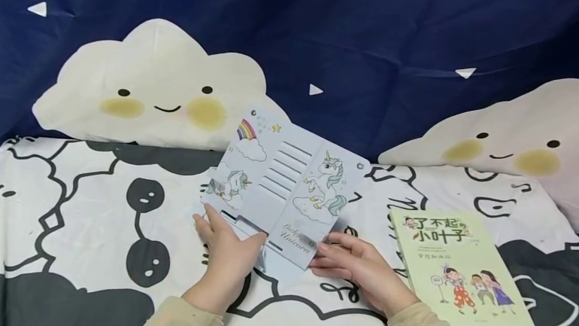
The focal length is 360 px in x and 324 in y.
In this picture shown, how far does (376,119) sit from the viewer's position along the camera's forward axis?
0.62 m

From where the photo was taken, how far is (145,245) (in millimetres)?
514

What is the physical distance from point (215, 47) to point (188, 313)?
41.9cm

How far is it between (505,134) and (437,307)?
16.00 inches

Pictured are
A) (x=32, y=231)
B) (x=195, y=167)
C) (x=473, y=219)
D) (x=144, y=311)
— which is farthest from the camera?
(x=195, y=167)

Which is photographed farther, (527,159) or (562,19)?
(527,159)

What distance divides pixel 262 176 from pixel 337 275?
192 mm

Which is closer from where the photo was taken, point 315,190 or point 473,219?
point 315,190

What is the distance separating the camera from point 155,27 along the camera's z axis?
0.53m

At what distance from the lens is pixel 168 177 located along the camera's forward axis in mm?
633

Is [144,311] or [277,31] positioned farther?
[277,31]

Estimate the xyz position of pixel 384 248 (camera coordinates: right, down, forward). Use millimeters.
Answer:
(147, 147, 552)

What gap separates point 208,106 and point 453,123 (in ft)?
1.63

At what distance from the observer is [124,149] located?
2.231 ft

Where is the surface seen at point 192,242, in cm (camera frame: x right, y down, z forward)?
(-14.5, 13.1, 52.7)

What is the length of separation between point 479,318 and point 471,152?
0.36 m

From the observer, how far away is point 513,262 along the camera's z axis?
0.55 m

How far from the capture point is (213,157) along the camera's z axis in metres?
0.70

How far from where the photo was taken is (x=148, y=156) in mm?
676

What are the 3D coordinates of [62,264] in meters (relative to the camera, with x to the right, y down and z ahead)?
(-0.310, 0.154, 0.478)

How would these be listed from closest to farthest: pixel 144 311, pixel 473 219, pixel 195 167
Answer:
pixel 144 311
pixel 473 219
pixel 195 167

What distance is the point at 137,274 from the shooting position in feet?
1.56

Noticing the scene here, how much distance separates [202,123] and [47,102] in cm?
26.5
